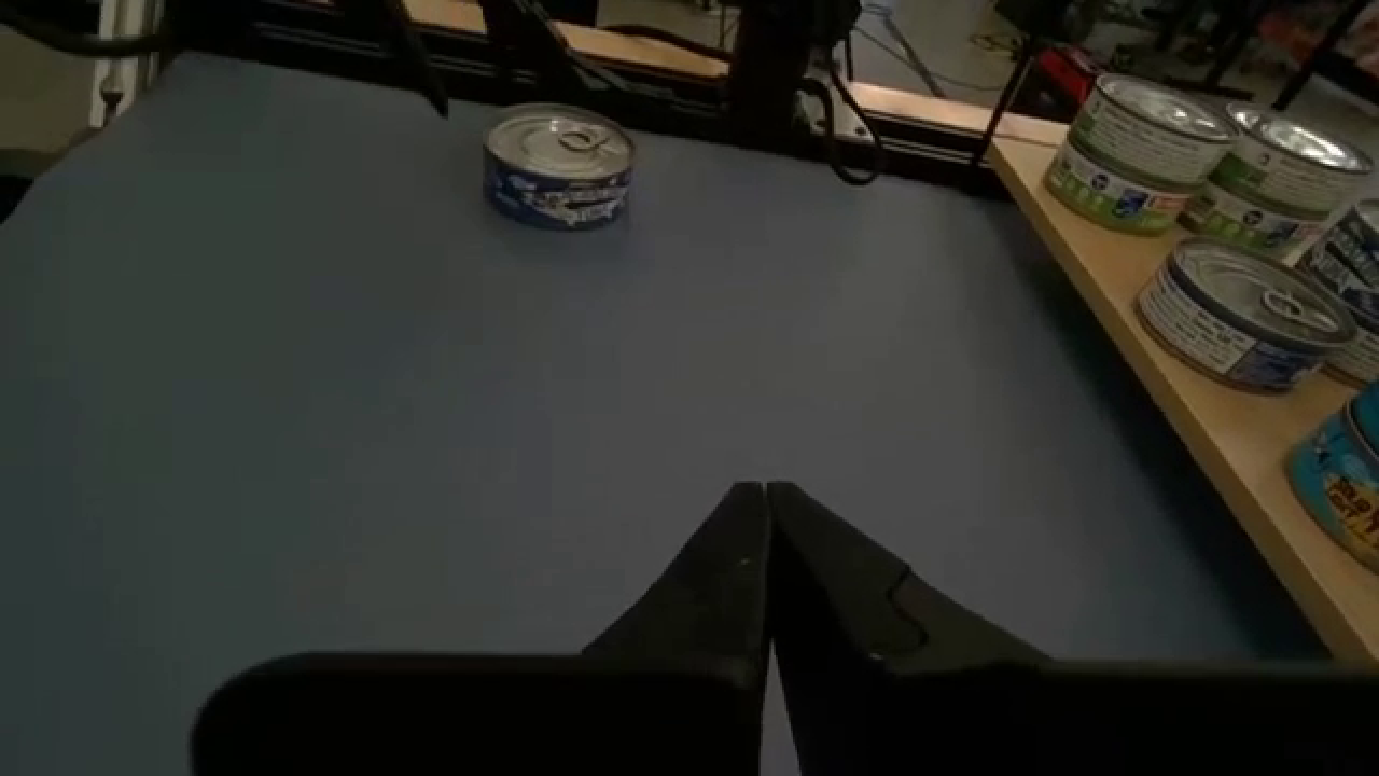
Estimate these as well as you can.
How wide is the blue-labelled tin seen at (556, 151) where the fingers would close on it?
7.6 cm
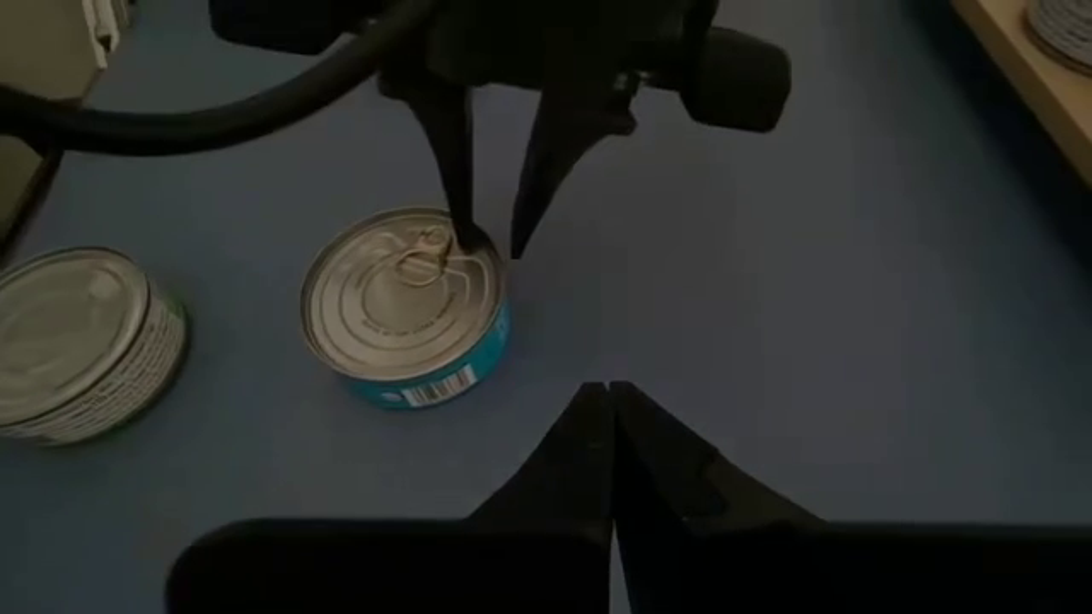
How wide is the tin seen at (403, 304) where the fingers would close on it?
8.3 cm
